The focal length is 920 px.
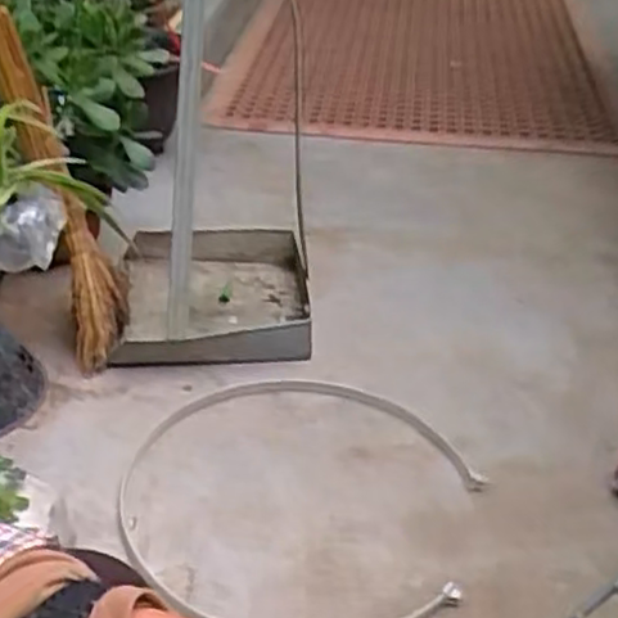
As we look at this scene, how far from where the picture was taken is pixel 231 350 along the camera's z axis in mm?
1309

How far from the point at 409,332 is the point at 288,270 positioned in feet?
0.791

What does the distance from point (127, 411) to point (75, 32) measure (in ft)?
1.876

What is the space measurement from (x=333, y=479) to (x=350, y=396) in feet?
0.487

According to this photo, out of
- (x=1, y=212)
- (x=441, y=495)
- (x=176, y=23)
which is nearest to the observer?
(x=1, y=212)

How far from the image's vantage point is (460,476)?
1142 millimetres

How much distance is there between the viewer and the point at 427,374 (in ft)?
4.329

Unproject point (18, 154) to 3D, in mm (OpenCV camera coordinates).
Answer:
(-364, -193, 1126)

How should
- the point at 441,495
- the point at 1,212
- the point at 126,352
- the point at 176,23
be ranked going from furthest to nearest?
the point at 176,23 → the point at 126,352 → the point at 441,495 → the point at 1,212

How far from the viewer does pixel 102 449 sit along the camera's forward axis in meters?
1.133

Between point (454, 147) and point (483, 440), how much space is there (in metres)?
0.961

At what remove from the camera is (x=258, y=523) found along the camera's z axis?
3.609ft

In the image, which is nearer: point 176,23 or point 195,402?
point 195,402

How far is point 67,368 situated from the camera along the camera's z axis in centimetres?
125.2

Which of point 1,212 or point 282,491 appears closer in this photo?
point 1,212

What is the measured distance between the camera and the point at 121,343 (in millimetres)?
1273

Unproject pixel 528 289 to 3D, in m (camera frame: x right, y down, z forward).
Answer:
(0.348, -0.031, 1.504)

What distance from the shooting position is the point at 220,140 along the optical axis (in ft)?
6.671

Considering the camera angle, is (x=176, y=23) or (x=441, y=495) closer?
(x=441, y=495)

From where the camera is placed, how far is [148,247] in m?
1.506

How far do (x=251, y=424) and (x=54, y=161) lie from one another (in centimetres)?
41.3

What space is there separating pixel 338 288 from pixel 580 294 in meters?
0.380

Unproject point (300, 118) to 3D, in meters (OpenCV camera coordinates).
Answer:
(-0.021, -0.436, 2.115)
